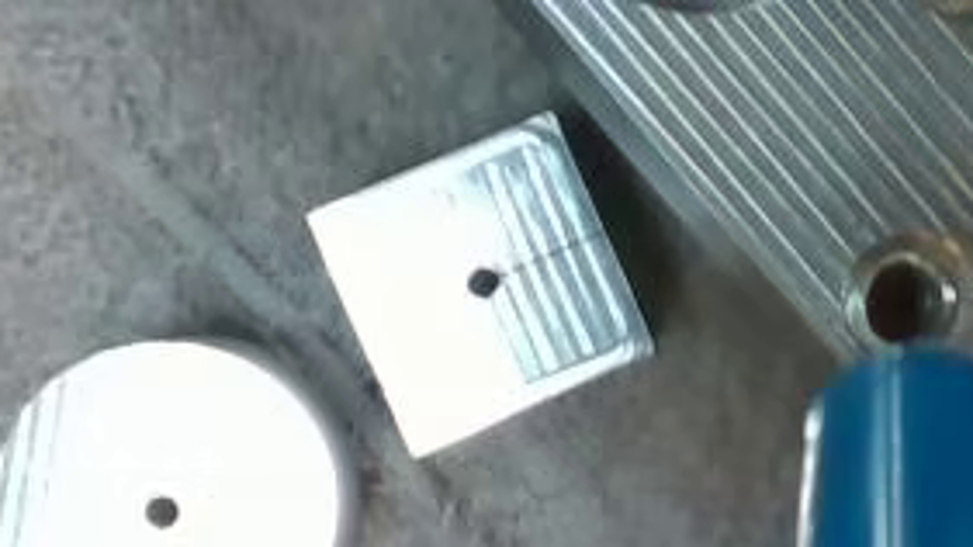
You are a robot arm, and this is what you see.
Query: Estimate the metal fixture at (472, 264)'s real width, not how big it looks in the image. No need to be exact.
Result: ~4 centimeters
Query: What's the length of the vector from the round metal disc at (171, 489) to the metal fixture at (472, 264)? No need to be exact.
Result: ~5 centimeters
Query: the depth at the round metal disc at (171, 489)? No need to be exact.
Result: ~31 centimeters
